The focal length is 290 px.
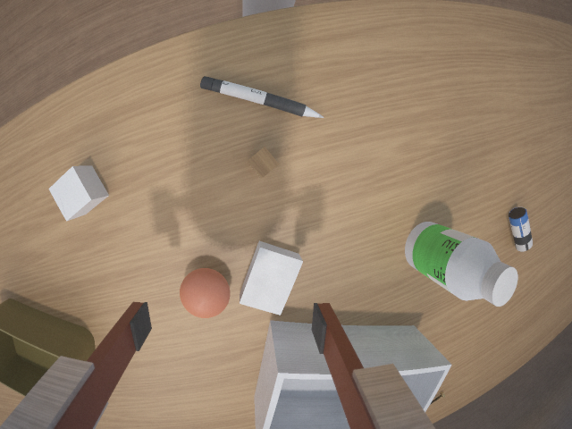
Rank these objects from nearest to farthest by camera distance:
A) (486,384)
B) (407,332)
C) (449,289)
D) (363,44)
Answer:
(449,289)
(363,44)
(407,332)
(486,384)

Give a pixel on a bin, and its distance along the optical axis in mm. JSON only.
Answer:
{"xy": [321, 397], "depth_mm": 287}

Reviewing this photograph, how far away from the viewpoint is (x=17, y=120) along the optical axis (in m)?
0.192

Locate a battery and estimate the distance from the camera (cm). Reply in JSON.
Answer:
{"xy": [520, 229], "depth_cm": 26.7}

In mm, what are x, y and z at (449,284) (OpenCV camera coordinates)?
(131, 55, 200)

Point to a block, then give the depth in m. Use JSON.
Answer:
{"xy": [270, 278], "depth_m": 0.233}

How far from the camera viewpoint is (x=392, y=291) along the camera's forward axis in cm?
27.6

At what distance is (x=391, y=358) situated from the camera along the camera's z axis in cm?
22.1

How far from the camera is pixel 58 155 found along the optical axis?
0.683ft

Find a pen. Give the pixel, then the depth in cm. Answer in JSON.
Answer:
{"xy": [257, 96], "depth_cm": 21.7}

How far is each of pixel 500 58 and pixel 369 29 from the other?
19.0 cm

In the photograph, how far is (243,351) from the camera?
0.266 metres

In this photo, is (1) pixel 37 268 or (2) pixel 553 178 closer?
(1) pixel 37 268

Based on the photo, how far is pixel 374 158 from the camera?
0.250 meters

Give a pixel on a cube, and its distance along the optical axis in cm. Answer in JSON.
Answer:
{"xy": [78, 191], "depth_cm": 18.7}

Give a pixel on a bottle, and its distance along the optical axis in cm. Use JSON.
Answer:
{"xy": [460, 264], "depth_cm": 18.8}

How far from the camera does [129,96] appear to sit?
211mm

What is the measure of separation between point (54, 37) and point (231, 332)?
1.148m

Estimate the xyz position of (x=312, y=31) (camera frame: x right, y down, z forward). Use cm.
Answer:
(2.7, -16.4, 22.3)

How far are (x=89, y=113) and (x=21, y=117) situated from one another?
95mm

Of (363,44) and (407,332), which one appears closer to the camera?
(363,44)

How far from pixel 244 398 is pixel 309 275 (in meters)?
0.167

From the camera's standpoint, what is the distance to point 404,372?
0.670 feet
